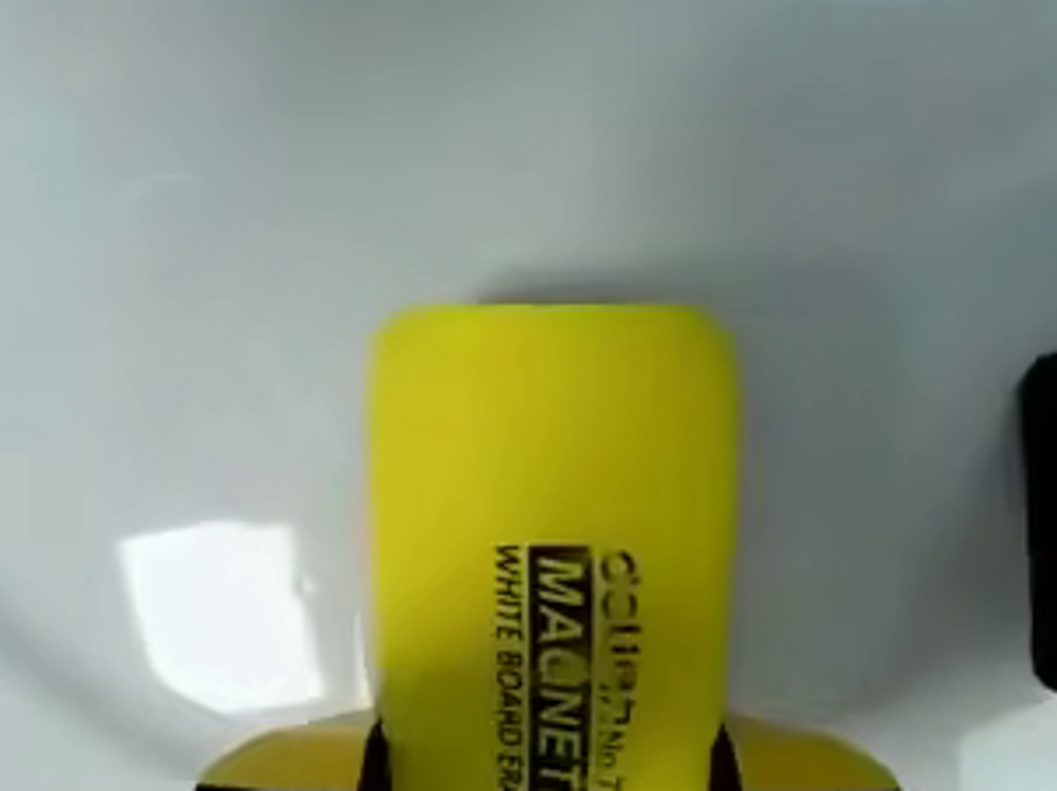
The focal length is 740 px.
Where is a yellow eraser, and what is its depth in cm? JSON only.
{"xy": [551, 442], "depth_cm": 9.1}
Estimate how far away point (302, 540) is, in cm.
12.2
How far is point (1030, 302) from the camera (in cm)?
12.7
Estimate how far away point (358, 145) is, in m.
0.12
